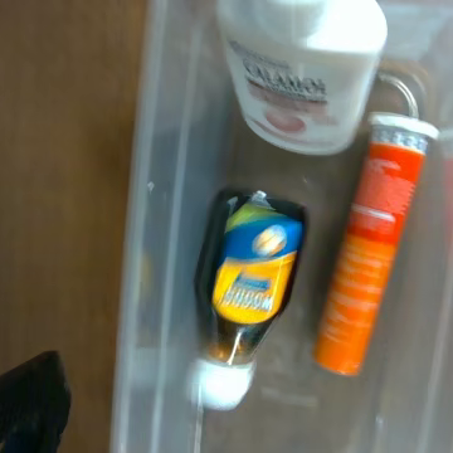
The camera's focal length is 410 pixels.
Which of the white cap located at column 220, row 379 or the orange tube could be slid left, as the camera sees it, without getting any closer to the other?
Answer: the white cap
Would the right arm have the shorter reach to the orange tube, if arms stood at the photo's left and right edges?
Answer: yes
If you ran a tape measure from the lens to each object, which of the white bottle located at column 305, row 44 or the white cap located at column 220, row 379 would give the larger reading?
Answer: the white cap
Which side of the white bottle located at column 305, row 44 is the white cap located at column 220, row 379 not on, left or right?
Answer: right
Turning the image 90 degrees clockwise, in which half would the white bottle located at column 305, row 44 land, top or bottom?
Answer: bottom
